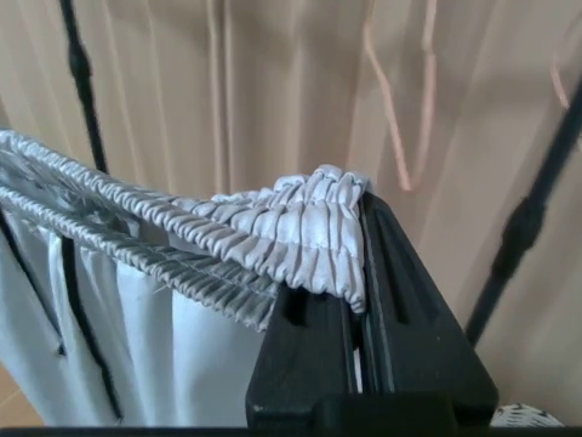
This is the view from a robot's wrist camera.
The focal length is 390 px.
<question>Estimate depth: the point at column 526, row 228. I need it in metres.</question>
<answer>Looking through the camera, the point at column 526, row 228 is about 0.367 metres away.</answer>
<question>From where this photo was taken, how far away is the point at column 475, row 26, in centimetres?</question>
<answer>Measured from the camera, the point at column 475, row 26 is 55.9 centimetres away.</answer>
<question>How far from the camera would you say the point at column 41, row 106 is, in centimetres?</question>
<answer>The z-distance from the camera to the point at column 41, row 106 is 111.5 centimetres.</answer>
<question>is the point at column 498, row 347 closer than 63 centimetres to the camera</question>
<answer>no</answer>
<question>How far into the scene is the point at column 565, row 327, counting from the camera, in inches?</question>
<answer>Looking through the camera, the point at column 565, row 327 is about 29.1 inches away.</answer>
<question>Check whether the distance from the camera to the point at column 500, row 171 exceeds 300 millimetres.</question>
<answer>yes</answer>
